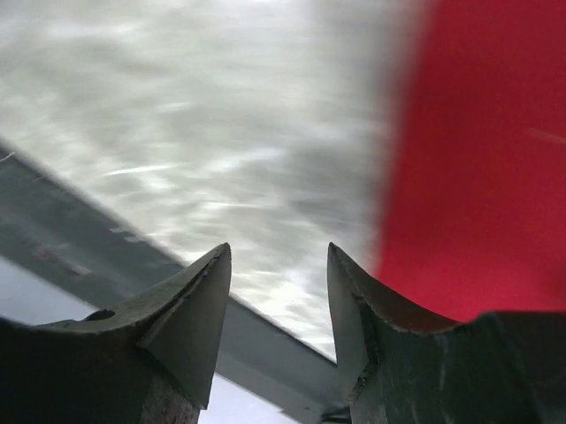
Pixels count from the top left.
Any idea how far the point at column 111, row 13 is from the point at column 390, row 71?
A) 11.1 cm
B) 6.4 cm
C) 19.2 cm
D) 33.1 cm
A

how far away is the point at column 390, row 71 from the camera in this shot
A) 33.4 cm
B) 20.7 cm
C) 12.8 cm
C

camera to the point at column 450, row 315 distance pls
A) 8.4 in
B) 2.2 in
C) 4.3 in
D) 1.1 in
A

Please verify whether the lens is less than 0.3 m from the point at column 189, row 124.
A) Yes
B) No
A

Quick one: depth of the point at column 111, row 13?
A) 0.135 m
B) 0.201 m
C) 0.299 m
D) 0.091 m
A

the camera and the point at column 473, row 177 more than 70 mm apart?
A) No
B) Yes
B

